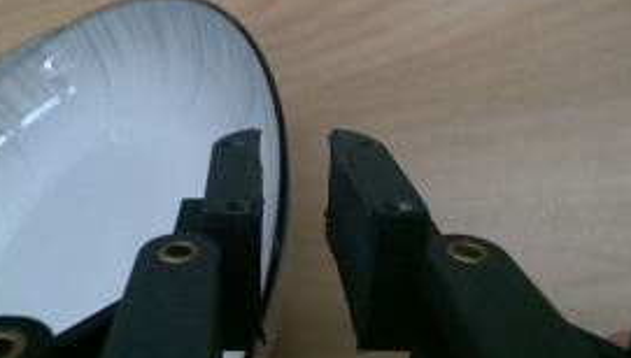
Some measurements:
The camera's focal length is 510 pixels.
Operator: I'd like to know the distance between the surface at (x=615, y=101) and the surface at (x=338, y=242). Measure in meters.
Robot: roughly 0.112 meters
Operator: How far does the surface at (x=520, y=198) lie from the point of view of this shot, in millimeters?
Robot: roughly 156 millimeters
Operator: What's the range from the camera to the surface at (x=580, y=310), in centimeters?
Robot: roughly 14.1 centimeters
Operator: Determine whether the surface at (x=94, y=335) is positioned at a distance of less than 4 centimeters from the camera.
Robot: no
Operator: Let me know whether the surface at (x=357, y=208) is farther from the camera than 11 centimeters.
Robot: no
